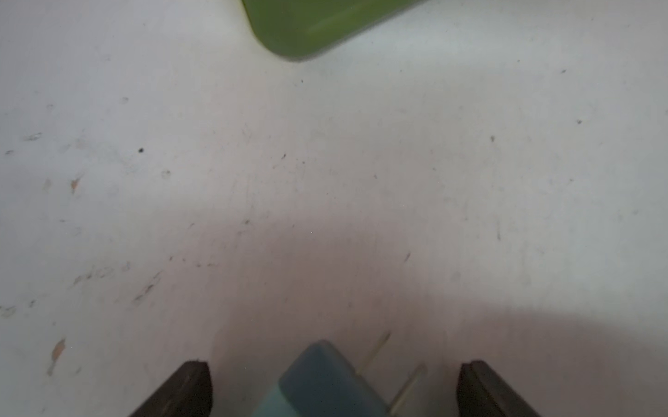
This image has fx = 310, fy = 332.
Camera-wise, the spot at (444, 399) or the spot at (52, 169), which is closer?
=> The spot at (444, 399).
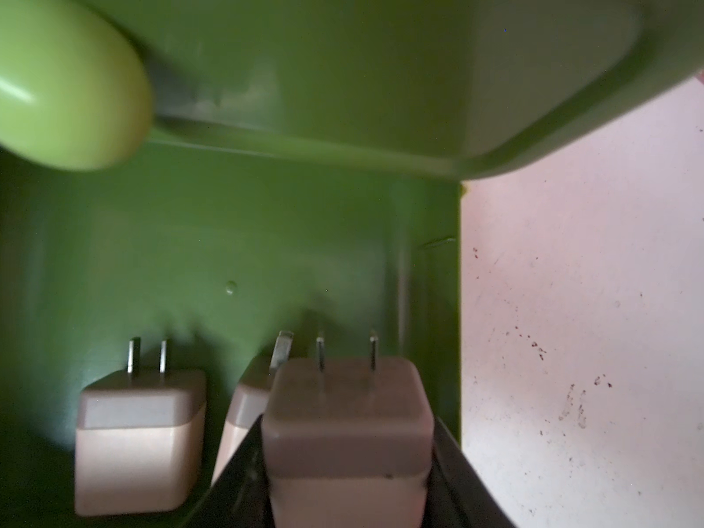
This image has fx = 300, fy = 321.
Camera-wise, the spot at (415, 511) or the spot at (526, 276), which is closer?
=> The spot at (415, 511).
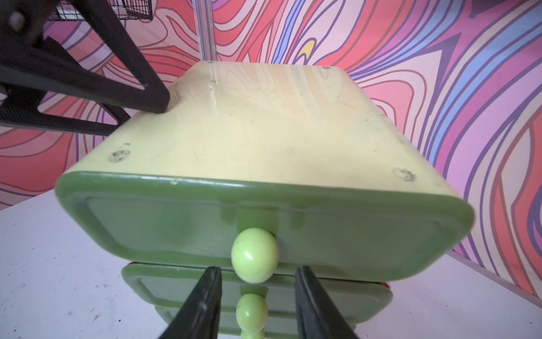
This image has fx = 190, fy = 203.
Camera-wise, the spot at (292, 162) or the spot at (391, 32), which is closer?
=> The spot at (292, 162).
